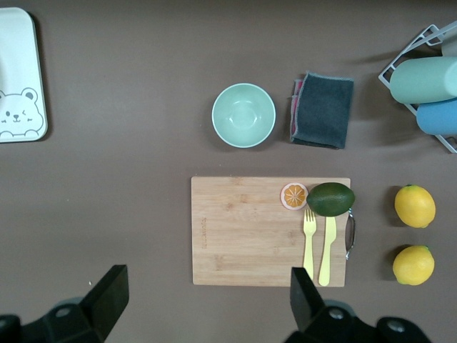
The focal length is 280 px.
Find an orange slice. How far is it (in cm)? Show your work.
Pixel: (294, 193)
Edge pixels: (294, 183), (294, 209)
Span in pixels = 209 − 183 = 26 px
Real span ≈ 5.5 cm
Depth = focal length × real span / span in pixels = 280 × 5.5 / 26 = 59.2 cm
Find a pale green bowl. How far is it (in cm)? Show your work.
Pixel: (243, 108)
Edge pixels: (243, 83), (243, 147)
Span in pixels = 147 − 83 = 64 px
Real span ≈ 12.2 cm
Depth = focal length × real span / span in pixels = 280 × 12.2 / 64 = 53.4 cm
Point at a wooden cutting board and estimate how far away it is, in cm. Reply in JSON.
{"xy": [248, 239], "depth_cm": 58.9}
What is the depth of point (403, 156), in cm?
57.1
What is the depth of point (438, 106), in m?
0.463
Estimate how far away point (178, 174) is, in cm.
59.3
